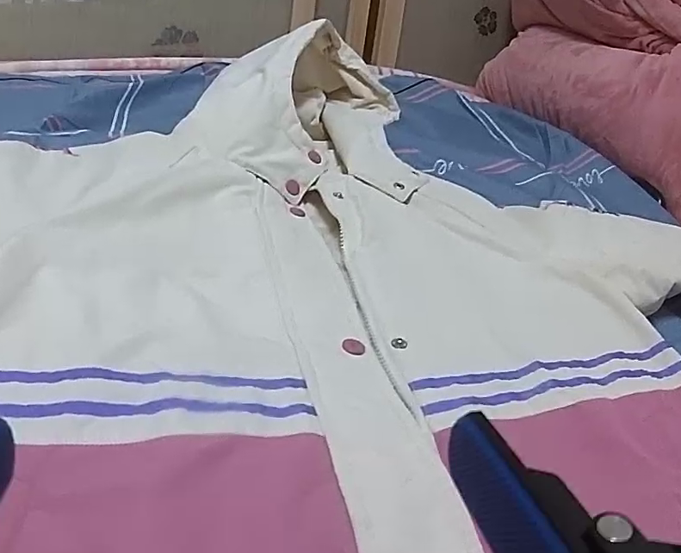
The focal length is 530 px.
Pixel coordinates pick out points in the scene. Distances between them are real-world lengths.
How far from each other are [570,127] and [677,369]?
66.1 cm

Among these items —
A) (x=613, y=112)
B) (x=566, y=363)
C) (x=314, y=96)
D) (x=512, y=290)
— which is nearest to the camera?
(x=566, y=363)

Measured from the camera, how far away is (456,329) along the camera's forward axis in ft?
1.159

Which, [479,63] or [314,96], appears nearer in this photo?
[314,96]

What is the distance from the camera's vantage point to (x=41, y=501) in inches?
6.76

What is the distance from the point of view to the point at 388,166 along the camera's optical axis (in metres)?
0.533

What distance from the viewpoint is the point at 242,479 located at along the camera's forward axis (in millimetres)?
209

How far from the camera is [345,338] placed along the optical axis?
33.2 cm

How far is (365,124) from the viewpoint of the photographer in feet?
1.956

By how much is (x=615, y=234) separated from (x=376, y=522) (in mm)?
391

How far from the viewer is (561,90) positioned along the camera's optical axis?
35.37 inches

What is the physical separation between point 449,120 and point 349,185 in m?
0.476

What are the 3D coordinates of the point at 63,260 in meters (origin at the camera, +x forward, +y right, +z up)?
(0.298, -0.172, 0.010)

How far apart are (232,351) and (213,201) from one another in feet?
0.583

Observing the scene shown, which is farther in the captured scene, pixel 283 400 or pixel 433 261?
pixel 433 261

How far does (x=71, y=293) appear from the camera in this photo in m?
0.280

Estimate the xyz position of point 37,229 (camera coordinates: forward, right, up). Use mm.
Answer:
(303, -195, 31)

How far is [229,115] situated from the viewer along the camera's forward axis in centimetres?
49.1

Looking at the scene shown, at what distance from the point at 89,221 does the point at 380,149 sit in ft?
1.058

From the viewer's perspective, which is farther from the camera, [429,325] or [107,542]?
[429,325]

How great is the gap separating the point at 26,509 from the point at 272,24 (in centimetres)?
110.1

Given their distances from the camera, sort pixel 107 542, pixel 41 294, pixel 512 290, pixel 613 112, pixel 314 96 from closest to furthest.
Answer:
pixel 107 542
pixel 41 294
pixel 512 290
pixel 314 96
pixel 613 112

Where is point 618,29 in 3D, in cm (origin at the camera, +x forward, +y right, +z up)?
(82.2, 54.9, 44.5)
